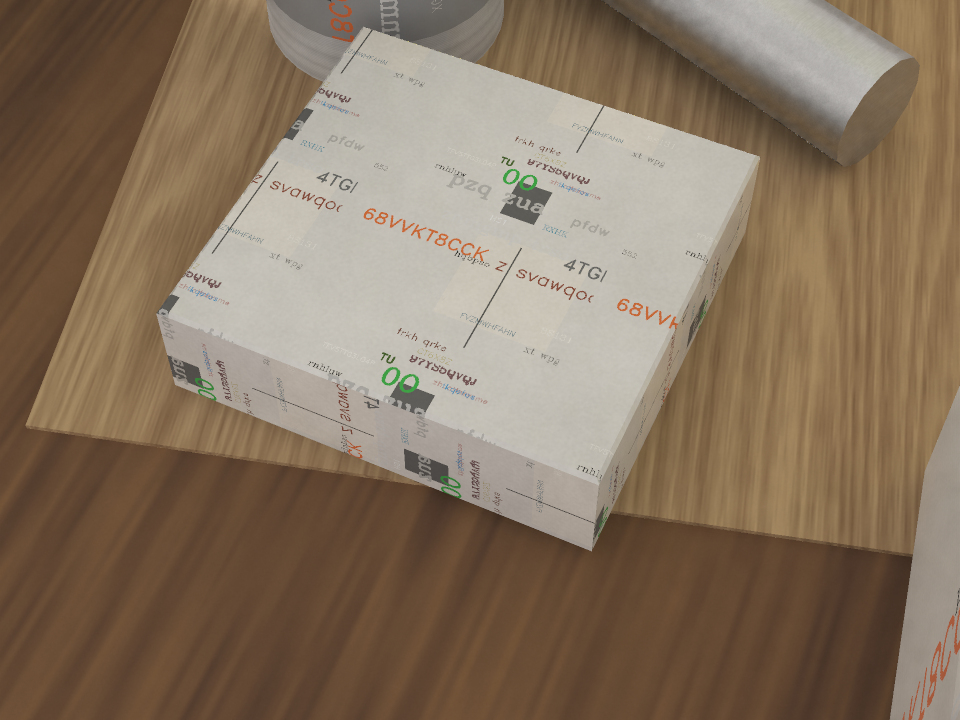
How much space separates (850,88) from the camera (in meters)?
0.342

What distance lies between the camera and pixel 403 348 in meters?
0.303

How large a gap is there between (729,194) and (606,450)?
2.54 inches

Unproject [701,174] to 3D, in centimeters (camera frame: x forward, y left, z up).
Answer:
(32.7, -4.3, 3.6)

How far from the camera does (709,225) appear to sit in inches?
12.58

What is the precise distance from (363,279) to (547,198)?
40mm

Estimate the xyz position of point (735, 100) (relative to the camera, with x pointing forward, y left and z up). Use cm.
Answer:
(37.3, -5.7, 5.8)

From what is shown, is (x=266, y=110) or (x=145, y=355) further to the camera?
(x=266, y=110)

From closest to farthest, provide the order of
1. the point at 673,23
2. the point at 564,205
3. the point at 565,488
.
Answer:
the point at 565,488 < the point at 564,205 < the point at 673,23

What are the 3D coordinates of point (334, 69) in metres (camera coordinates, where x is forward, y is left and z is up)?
(0.344, 0.030, 0.060)

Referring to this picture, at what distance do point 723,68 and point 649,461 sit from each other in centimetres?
9.5

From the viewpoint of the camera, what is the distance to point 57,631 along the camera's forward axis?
29.8cm

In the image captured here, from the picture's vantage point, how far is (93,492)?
0.315 meters

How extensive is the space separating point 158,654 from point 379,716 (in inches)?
1.63

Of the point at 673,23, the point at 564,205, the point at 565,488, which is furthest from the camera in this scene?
the point at 673,23

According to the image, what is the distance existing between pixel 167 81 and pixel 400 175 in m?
0.079

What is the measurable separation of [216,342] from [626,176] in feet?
0.283

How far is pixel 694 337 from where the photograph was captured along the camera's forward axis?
0.334m

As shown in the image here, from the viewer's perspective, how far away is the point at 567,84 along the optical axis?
37.6 cm

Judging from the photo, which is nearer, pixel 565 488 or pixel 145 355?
pixel 565 488

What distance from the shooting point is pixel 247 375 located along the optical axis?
311 mm

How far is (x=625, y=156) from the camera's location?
0.330 m
